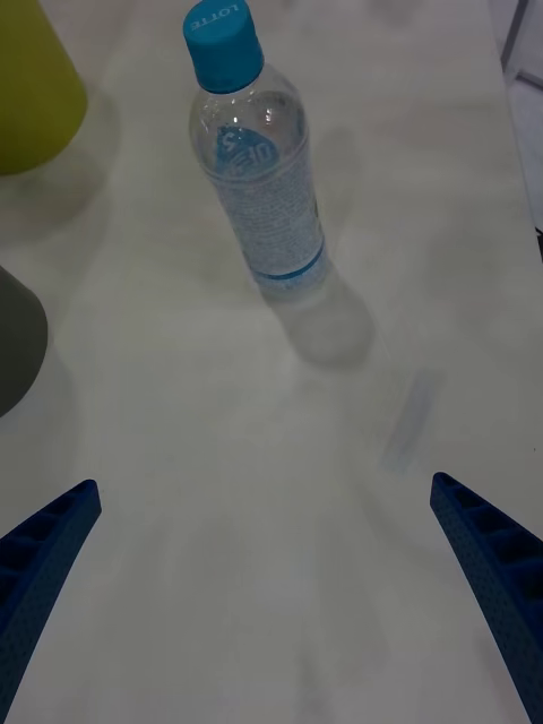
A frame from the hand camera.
foreground pick, point (277,674) vs the bottle near (260,182): bottle near (260,182)
point (304,238) camera depth (millimeters): 299
farther from camera (point (517,389) vs point (85,160)): point (85,160)
